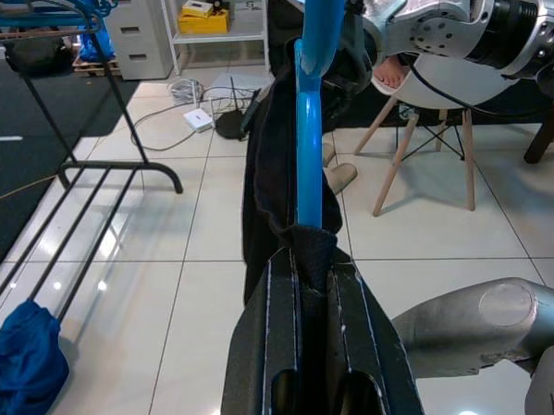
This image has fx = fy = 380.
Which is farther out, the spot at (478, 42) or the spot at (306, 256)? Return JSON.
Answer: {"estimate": "spot at (478, 42)"}
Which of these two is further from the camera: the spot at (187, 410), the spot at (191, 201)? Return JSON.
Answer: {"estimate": "spot at (191, 201)"}
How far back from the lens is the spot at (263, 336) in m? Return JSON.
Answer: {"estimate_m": 0.069}
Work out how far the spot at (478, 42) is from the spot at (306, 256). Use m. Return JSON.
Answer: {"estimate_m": 0.323}
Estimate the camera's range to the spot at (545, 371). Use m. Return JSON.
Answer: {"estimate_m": 0.312}
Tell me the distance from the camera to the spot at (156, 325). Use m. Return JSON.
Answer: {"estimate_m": 1.034}
